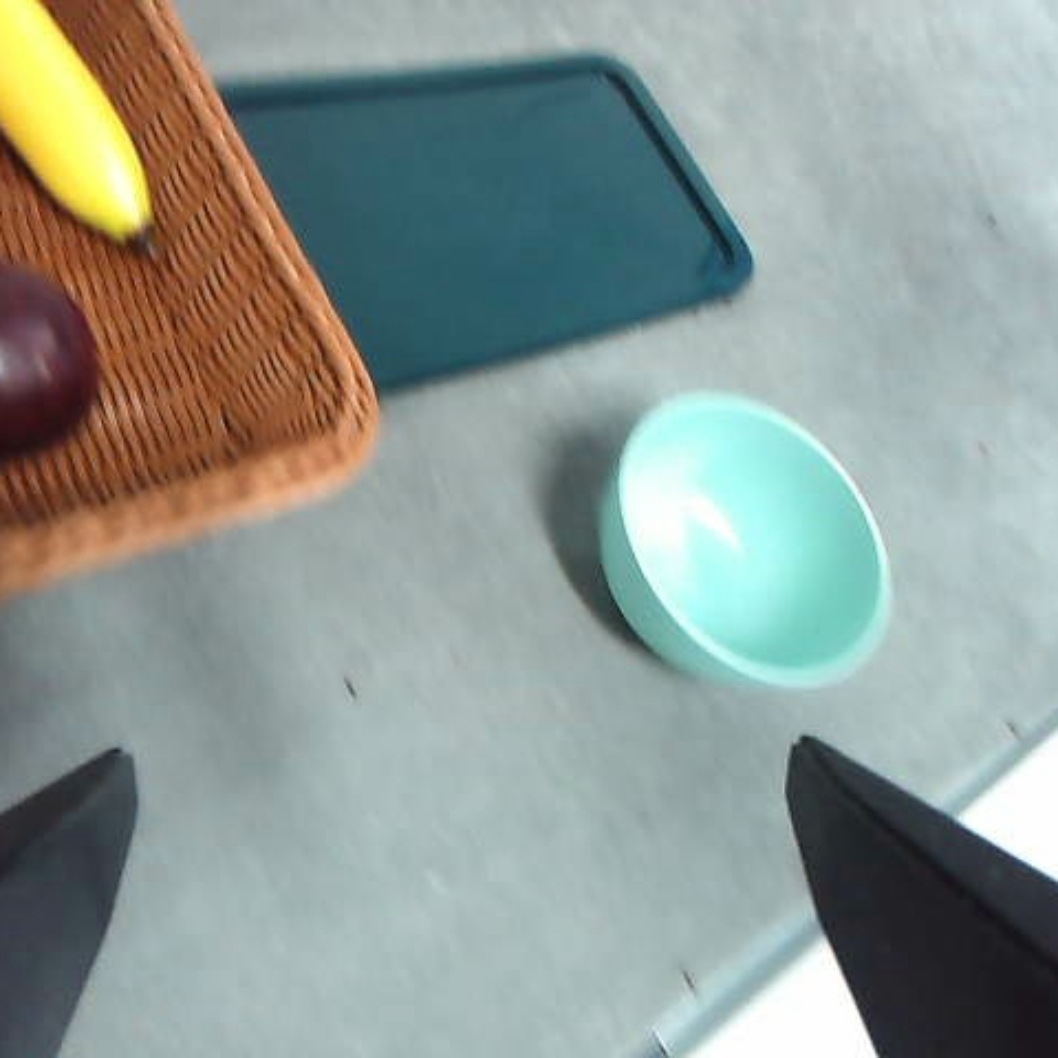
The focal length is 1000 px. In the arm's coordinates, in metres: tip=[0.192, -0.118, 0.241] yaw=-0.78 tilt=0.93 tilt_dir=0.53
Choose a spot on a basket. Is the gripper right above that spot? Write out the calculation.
Basket: pixel (236, 402)
Where the gripper would land: (233, 984)
Error right in the picture ≈ -0.024 m
Error up in the picture ≈ 0.194 m
Picture right, in the arm's axes = (cos(yaw), sin(yaw)) = (cos(-0.78), sin(-0.78)) = (0.711, -0.703)
Picture up, in the arm's axes = (-sin(yaw), cos(yaw)) = (0.703, 0.711)
Move = error right × picture right + error up × picture up = -0.024 × (0.711, -0.703) + 0.194 × (0.703, 0.711) = (0.119, 0.155) m
New position = tip + move = (0.192, -0.118) + (0.119, 0.155) = (0.311, 0.037) m
Length of the move = √(0.119² + 0.155²) = 0.195 m
Lined up (within 0.02 m)? 0.195 ≥ 0.02, so no
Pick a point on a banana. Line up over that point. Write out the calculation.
Banana: pixel (5, 45)
Where the gripper would land: (233, 984)
Error right in the picture ≈ -0.120 m
Error up in the picture ≈ 0.286 m
Picture right, in the arm's axes = (cos(yaw), sin(yaw)) = (cos(-0.78), sin(-0.78)) = (0.711, -0.703)
Picture up, in the arm's axes = (-sin(yaw), cos(yaw)) = (0.703, 0.711)
Move = error right × picture right + error up × picture up = -0.120 × (0.711, -0.703) + 0.286 × (0.703, 0.711) = (0.116, 0.288) m
New position = tip + move = (0.192, -0.118) + (0.116, 0.288) = (0.308, 0.170) m
Length of the move = √(0.116² + 0.288²) = 0.310 m
Lined up already (within 0.02 m)? 0.310 ≥ 0.02, so no
